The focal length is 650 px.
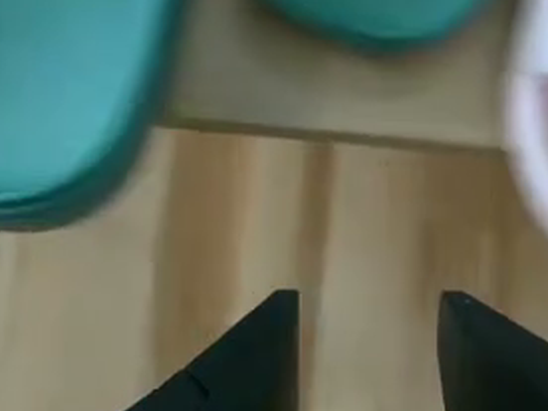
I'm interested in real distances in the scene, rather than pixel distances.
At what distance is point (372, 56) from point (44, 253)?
0.711 feet

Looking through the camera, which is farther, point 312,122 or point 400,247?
point 400,247

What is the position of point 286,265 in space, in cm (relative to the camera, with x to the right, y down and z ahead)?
(0.7, 3.1, 33.5)

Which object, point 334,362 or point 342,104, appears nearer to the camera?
point 342,104

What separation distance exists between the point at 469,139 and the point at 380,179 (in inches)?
6.03

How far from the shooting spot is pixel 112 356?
32.8cm

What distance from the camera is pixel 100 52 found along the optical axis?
6.66 inches

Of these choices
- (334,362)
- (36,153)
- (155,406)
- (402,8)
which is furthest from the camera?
(334,362)

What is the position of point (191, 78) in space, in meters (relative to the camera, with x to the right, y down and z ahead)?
(-0.024, -0.038, 0.196)

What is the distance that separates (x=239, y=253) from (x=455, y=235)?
0.115 metres

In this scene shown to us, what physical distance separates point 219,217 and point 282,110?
6.09 inches

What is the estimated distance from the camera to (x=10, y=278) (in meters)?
0.337

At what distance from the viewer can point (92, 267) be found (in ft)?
1.106

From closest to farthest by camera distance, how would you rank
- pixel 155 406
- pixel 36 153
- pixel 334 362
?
1. pixel 155 406
2. pixel 36 153
3. pixel 334 362

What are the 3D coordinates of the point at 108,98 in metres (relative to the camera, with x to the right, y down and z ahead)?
(-0.041, -0.027, 0.166)

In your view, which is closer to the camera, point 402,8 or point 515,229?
point 402,8

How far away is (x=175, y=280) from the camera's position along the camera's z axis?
33.5 cm

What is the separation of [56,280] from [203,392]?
11.25 inches

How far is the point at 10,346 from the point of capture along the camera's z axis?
0.330m

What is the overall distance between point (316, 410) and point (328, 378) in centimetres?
1.7

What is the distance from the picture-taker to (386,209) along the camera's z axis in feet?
1.115

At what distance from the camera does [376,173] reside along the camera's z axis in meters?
0.344

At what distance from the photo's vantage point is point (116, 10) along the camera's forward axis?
17.1 cm
